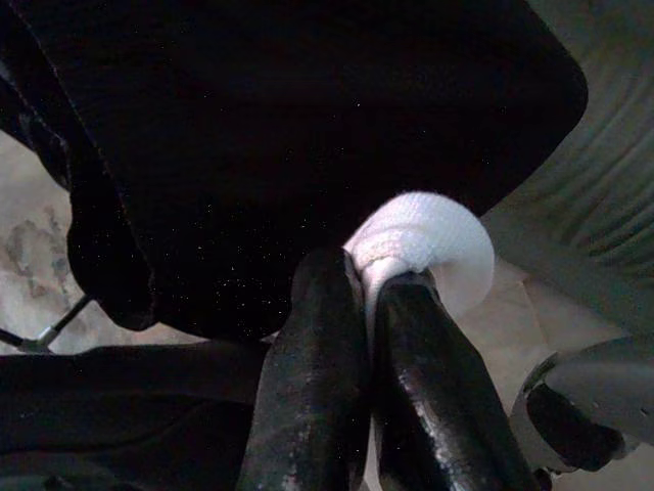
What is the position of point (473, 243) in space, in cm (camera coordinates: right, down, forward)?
(3.0, 0.0, 9.0)

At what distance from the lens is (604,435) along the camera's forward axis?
377 mm

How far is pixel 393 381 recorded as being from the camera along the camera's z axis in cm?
6.1

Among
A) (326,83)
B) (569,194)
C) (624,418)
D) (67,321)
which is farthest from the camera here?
(67,321)

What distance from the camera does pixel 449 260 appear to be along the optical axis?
8.6 cm

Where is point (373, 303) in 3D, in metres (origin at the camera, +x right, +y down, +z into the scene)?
(0.007, 0.010, 0.074)

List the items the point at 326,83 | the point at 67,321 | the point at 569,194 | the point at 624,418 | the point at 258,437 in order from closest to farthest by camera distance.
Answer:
1. the point at 258,437
2. the point at 326,83
3. the point at 624,418
4. the point at 569,194
5. the point at 67,321

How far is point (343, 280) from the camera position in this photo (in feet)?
0.24

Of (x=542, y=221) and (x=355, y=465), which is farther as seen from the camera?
(x=542, y=221)

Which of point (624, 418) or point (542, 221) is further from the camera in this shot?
point (542, 221)

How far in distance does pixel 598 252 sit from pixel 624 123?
0.15m

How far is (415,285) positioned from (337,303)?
0.01 metres

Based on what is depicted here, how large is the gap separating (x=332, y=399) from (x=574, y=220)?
48.1 centimetres

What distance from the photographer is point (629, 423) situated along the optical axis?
333mm

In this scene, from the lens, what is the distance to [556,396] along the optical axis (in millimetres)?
399

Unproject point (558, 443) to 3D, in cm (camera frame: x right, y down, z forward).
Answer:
(22.7, 20.1, 42.3)

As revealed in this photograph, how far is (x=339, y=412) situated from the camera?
5.5 cm

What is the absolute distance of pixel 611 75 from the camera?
0.41 meters

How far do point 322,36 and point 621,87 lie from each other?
421mm

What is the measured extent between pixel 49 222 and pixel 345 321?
969mm

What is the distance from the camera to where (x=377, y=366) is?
68mm

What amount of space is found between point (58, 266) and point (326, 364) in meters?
0.92

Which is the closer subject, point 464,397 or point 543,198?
point 464,397
